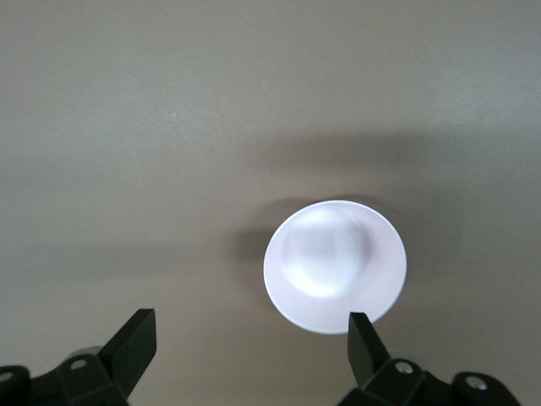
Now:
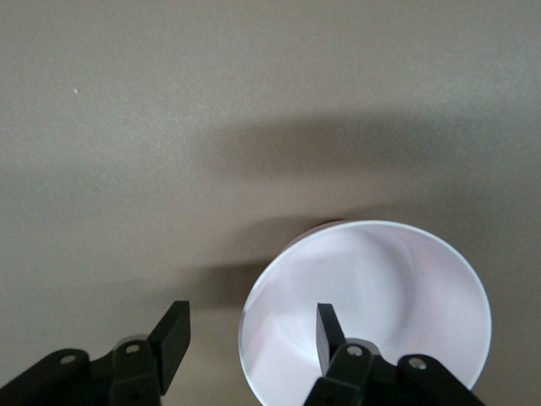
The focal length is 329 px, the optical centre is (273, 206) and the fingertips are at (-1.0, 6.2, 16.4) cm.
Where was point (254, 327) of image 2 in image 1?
[271, 265]
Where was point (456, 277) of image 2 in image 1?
[392, 244]
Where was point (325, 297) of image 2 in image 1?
[315, 250]
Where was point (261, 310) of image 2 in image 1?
[275, 254]
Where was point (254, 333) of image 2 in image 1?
[271, 269]
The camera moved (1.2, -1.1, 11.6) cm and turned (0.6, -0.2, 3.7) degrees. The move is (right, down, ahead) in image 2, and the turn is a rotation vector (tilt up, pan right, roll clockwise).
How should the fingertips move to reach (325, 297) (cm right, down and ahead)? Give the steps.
Match in image 1: (315, 250)
Lens distortion: small
Without the rotation = (315, 250) rotated by (-0.6, 0.2, -3.7) degrees = (319, 251)
Shift in y = 251 - 297 = -46 px
Pixels from centre = 251 - 206 = 45 px
Depth = (focal length * move down - pixels from centre * move ahead) / shift = (329 * (-1.1) - 45 * 11.6) / (-46) = (-361.9 - 522) / (-46) = -883.9 / (-46) = 19.2 cm
Right of the camera = (x - centre x) * depth / focal length = (325 - 273) * 19.2 / 329 = 3.0 cm
Down from the camera = (y - centre y) * depth / focal length = (297 - 206) * 19.2 / 329 = 5.3 cm
Offset = (right, down, depth) - fingertips = (3.0, 5.3, 19.2) - (-1.0, 6.2, 16.4) = (4.0, -0.9, 2.8) cm
Between the fingers? no
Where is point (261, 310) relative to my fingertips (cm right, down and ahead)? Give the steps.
Match in image 1: (275, 254)
Lens distortion: small
Without the rotation = (275, 254) rotated by (-0.6, 0.2, -3.7) degrees = (279, 257)
Shift in y = 257 - 310 = -53 px
Pixels from centre = 257 - 206 = 51 px
Depth = (focal length * move down - pixels from centre * move ahead) / shift = (329 * (-1.1) - 51 * 11.6) / (-53) = (-361.9 - 591.6) / (-53) = -953.5 / (-53) = 18.0 cm
Right of the camera = (x - centre x) * depth / focal length = (261 - 273) * 18.0 / 329 = -0.7 cm
Down from the camera = (y - centre y) * depth / focal length = (310 - 206) * 18.0 / 329 = 5.7 cm
Offset = (right, down, depth) - fingertips = (-0.7, 5.7, 18.0) - (-1.0, 6.2, 16.4) = (0.3, -0.5, 1.6) cm
Between the fingers? no
